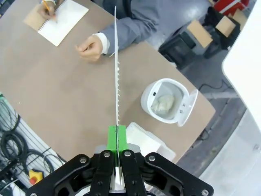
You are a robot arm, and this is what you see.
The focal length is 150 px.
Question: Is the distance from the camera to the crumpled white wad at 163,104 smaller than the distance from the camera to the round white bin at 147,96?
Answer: No.

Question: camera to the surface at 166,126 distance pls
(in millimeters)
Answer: Approximately 587mm.

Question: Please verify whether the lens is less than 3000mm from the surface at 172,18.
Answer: Yes.

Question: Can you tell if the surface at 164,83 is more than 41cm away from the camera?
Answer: Yes.

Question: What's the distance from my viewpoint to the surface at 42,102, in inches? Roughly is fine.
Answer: 21in or so.

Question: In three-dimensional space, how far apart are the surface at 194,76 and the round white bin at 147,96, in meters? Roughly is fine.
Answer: Estimated: 1.26m.

